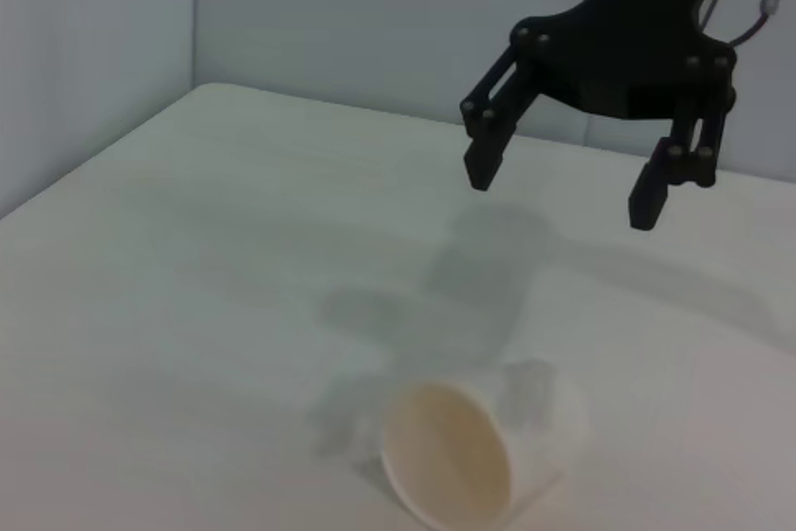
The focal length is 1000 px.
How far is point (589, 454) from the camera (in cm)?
51.5
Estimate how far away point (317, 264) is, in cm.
67.5
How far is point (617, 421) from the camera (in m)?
0.543
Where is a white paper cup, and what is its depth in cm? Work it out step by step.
Pixel: (473, 442)
Opposite edges: (436, 381), (533, 498)
Span in the image = √((533 − 436)² + (498 − 381)²) = 152 px
Real span ≈ 7.2 cm
Depth = focal length × real span ÷ span in the image = 1000 × 7.2 ÷ 152 = 47.4 cm
